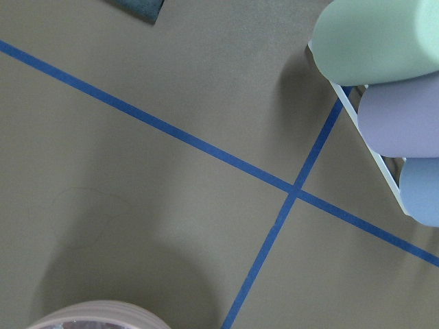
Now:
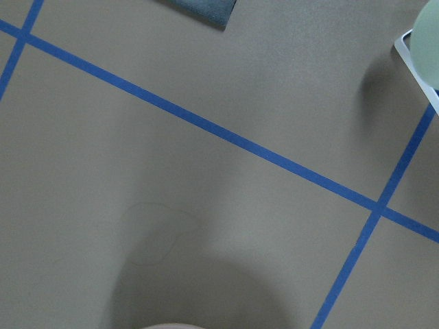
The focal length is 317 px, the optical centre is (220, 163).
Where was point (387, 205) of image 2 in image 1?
[302, 188]
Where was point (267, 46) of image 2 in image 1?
[195, 41]
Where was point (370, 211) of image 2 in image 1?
[287, 193]
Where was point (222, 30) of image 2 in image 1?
[152, 24]
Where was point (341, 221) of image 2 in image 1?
[261, 203]
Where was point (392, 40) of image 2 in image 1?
[307, 39]
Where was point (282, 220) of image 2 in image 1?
[209, 202]
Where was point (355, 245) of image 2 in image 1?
[274, 224]
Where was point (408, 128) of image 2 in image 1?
[320, 119]
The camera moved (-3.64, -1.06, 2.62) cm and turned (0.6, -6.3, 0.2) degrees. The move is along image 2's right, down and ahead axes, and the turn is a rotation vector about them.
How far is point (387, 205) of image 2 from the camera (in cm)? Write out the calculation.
Same point in image 1: (302, 188)
Lens distortion: small
Without the rotation = (302, 188) rotated by (-0.6, 6.3, -0.2) degrees = (341, 192)
Shift in x = 341 - 387 = -46 px
Pixels from centre = 341 - 220 = 121 px
Depth = (focal length * move right - pixels from centre * move ahead) / shift = (317 * (-3.64) - 121 * 2.62) / (-46) = (-1153.88 - 317.02) / (-46) = -1470.9 / (-46) = 32.0 cm
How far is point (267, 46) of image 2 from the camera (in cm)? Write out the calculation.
Same point in image 1: (195, 41)
Lens distortion: small
Without the rotation = (195, 41) rotated by (-0.6, 6.3, -0.2) degrees = (230, 45)
Shift in x = 230 - 267 = -37 px
Pixels from centre = 230 - 220 = 10 px
Depth = (focal length * move right - pixels from centre * move ahead) / shift = (317 * (-3.64) - 10 * 2.62) / (-37) = (-1153.88 - 26.2) / (-37) = -1180.08 / (-37) = 31.9 cm
